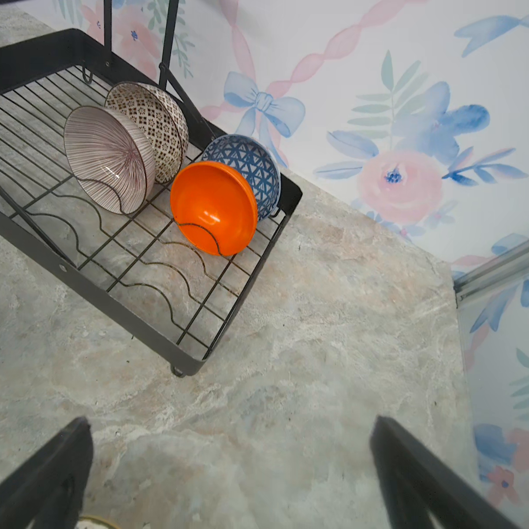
If the robot moves its gripper to the right, does the gripper move away from the orange bowl seen at (213, 201)? -> yes
What is the camera-frame offset (left/right, up/down, forward/back) of the blue geometric bowl seen at (233, 149) relative to the orange bowl seen at (213, 201)? Report lengths in m. Use signs: + is right and up and forward. -> (+0.026, +0.057, -0.008)
